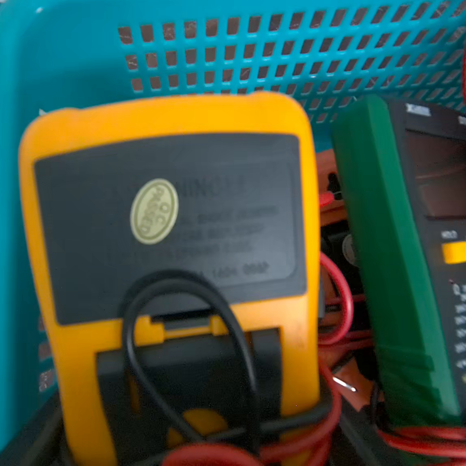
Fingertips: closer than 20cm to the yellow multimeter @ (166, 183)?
Yes
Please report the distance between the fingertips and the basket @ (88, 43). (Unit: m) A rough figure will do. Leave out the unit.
0.14
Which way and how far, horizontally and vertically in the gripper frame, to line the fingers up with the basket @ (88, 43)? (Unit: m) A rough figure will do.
left 0.05 and up 0.10
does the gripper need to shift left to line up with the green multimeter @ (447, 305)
No
